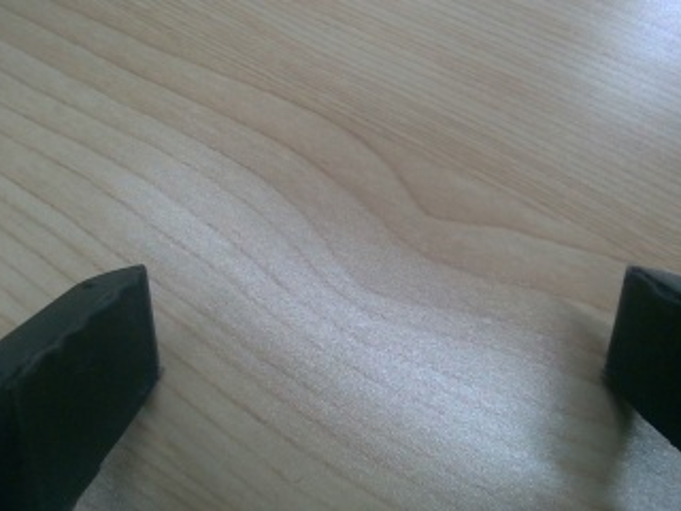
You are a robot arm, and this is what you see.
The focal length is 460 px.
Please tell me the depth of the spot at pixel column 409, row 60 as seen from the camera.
~137 mm.
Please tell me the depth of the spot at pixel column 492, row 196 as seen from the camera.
~115 mm.
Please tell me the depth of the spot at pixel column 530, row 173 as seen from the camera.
~119 mm.
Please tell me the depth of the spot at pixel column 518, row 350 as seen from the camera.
~99 mm.
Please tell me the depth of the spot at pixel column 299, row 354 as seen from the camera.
~98 mm.
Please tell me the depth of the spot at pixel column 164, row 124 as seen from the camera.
~126 mm.
